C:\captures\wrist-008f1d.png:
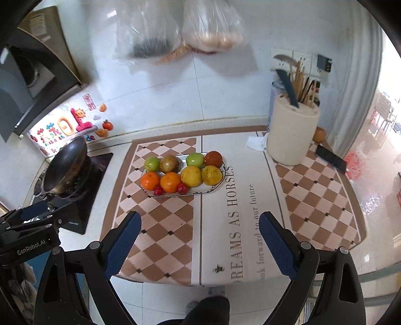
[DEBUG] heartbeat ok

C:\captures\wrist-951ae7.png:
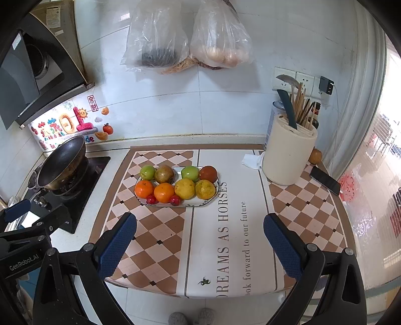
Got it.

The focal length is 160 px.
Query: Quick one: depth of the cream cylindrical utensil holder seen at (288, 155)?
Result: 40.0 cm, roughly.
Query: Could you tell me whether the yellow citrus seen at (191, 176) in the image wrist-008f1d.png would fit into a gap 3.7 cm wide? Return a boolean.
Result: false
